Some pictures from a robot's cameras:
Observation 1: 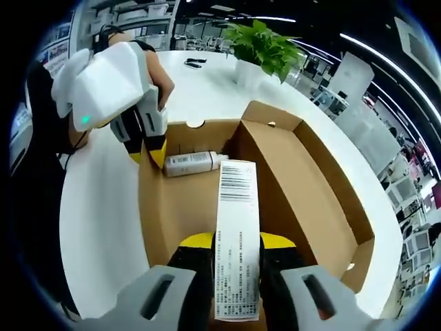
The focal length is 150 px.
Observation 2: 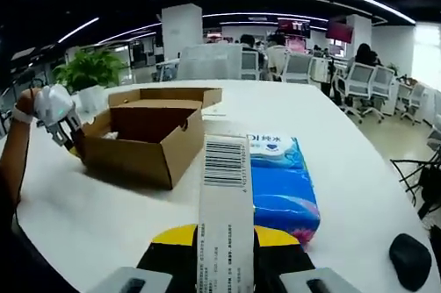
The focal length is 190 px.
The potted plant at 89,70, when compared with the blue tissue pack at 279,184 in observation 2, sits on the left.
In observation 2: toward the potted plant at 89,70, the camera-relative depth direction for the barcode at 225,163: farther
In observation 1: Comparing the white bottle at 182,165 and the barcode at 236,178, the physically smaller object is the barcode.
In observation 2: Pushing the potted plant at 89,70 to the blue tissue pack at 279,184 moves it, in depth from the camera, closer
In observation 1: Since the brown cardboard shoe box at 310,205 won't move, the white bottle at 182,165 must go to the right in the image to meet it.
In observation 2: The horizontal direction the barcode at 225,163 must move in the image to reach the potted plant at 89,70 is left.
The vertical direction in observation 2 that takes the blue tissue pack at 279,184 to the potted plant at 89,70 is up.
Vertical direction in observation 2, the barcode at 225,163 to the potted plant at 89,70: up.
